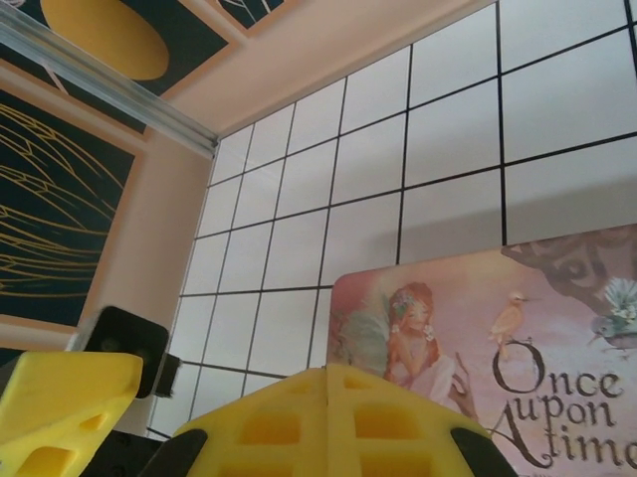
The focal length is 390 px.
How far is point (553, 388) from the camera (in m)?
0.195
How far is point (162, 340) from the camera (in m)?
0.226
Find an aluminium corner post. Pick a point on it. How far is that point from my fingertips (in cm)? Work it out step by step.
Where the fingertips would meet: at (326, 387), depth ≈ 9.3 cm
Aluminium corner post: at (101, 84), depth ≈ 65.4 cm
Forward = object depth − fingertip depth = 65.4 − 9.3 = 56.1 cm
Right of the fingertips ≈ -36.7 cm
Down from the fingertips ≈ -30.0 cm
Total distance = √(forward² + right² + down²) = √(56.1² + (-36.7)² + (-30.0)²) = 73.4 cm
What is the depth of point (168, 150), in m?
0.746
